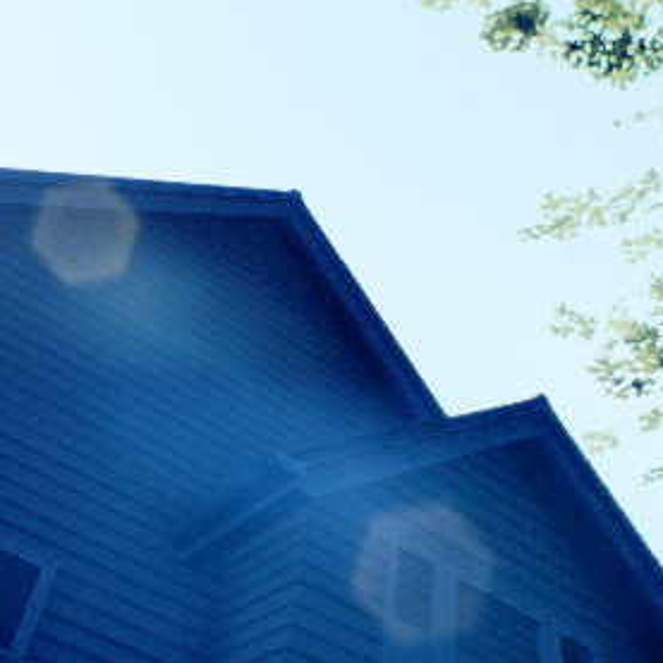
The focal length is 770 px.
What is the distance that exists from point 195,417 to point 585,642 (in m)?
4.11

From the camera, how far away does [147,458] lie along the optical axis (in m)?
6.57

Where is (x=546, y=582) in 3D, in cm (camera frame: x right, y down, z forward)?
(196, 234, 729)

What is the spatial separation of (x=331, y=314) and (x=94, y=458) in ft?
12.7

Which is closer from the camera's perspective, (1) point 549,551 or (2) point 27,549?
(2) point 27,549

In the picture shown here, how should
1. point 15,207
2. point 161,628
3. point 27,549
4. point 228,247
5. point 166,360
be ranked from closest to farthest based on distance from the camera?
point 27,549
point 161,628
point 15,207
point 166,360
point 228,247

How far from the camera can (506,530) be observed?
732 centimetres

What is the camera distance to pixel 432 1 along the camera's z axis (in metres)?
12.8

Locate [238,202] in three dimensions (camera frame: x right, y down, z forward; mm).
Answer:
(-1082, -1442, 8673)

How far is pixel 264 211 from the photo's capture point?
8887 mm

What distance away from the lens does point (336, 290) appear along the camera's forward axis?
29.3ft

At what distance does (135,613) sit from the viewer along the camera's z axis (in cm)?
573

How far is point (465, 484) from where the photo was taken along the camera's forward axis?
7301mm

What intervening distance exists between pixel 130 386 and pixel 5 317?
1263 millimetres

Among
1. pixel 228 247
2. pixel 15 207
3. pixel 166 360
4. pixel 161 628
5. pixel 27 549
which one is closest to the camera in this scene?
pixel 27 549

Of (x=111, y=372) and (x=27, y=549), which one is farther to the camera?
(x=111, y=372)

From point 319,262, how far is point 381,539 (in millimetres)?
3794

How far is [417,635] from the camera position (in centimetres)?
1098

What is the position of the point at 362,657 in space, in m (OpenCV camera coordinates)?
(0.21, 2.36, 5.48)

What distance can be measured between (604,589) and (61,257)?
617 cm

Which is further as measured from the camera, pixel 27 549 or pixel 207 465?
pixel 207 465

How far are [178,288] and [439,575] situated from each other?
3.83 meters

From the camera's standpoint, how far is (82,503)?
5.94 metres
